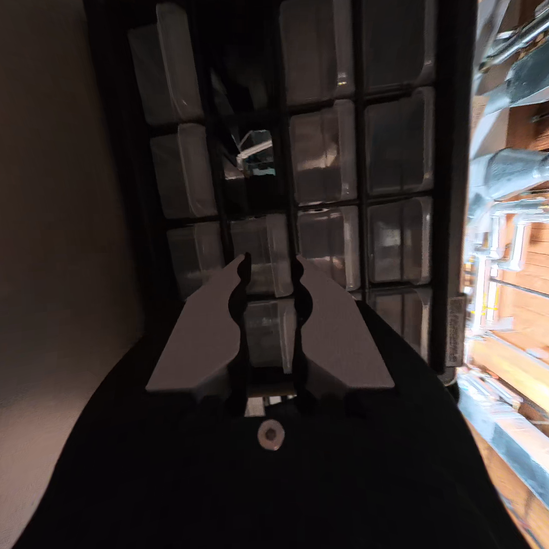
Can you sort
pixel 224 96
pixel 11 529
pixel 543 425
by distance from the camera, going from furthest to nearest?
pixel 543 425
pixel 224 96
pixel 11 529

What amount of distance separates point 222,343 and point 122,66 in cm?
17.2

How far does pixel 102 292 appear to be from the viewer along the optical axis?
0.420 ft

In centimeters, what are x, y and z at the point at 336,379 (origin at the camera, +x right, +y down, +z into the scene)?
(1.8, 3.0, 6.5)

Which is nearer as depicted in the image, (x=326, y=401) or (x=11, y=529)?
(x=326, y=401)

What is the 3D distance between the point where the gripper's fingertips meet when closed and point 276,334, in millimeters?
59

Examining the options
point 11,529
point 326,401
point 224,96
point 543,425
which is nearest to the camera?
point 326,401

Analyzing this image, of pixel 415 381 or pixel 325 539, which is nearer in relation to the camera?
pixel 325 539

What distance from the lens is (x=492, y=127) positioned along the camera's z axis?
7.675 ft

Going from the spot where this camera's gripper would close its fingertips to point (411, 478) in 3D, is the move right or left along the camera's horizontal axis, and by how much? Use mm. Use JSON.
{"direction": "right", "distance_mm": 28}

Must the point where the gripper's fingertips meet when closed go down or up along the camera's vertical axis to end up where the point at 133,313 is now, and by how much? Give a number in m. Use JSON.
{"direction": "down", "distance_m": 0.039}

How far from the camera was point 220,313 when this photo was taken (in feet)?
0.29

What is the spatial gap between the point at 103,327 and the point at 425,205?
20.2 centimetres

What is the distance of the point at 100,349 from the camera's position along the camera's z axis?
0.405ft

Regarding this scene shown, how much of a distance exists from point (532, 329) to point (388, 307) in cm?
373.6

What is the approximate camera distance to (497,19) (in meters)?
2.13

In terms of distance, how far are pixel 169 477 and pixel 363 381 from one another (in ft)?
0.17

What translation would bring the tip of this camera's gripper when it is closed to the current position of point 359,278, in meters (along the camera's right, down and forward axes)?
(0.061, 0.016, 0.006)

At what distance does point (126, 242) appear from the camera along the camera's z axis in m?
0.15

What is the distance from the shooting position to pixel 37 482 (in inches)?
3.51

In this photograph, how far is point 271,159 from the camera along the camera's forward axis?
0.503ft

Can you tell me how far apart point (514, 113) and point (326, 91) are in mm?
3567

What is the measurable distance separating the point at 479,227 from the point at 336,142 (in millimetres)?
3161

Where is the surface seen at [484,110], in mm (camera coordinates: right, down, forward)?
(1999, -1561, 2193)

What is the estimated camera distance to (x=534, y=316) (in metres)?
2.54

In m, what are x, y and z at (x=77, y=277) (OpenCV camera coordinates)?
(-0.097, 0.001, 0.113)
